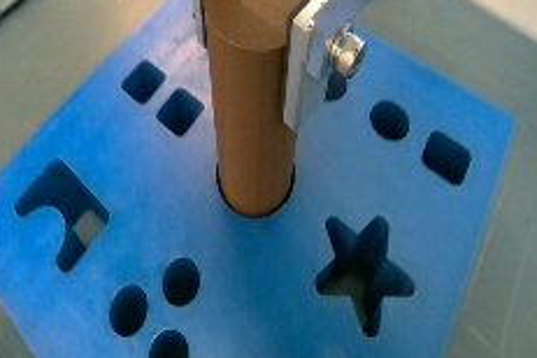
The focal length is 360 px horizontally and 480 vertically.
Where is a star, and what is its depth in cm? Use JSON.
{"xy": [361, 268], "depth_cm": 21.8}
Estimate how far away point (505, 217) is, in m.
0.235
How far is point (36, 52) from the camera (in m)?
0.328
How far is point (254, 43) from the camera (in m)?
0.121
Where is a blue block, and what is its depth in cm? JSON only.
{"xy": [110, 242], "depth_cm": 18.8}
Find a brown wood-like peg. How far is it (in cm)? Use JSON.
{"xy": [249, 5], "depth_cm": 12.8}
